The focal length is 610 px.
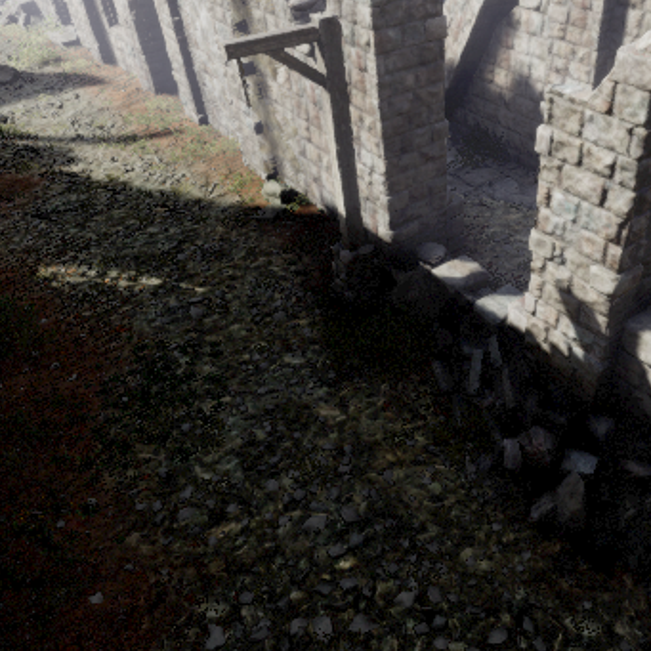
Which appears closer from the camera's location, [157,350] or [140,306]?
[157,350]

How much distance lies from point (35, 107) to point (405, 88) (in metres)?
16.1

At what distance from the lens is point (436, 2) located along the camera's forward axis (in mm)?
8629

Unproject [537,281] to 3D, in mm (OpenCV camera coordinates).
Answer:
(2729, -569, 7488)

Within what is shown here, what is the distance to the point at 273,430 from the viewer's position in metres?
8.83

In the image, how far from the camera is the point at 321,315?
35.0 ft

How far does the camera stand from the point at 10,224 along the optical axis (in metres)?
14.5

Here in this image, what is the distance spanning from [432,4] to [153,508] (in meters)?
7.86

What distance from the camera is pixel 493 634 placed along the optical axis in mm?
6241

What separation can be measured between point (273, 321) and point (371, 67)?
4.47 metres

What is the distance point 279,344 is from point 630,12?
867 centimetres

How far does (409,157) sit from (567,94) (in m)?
4.28

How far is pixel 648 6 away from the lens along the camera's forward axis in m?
9.74

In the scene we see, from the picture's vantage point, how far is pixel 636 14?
10003 millimetres

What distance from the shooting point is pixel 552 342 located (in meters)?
7.74

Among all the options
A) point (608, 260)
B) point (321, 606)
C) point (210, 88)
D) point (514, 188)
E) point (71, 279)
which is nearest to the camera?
point (608, 260)

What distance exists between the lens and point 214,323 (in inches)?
429

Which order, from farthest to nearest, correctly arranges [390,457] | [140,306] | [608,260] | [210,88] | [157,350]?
1. [210,88]
2. [140,306]
3. [157,350]
4. [390,457]
5. [608,260]

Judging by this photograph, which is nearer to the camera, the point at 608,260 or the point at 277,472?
the point at 608,260

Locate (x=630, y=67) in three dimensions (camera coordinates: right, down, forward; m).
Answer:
(2.73, -2.32, 4.98)

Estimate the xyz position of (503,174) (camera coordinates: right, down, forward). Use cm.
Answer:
(436, -370, 1424)

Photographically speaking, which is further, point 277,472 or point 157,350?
point 157,350

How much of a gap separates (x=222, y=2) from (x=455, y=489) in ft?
35.3
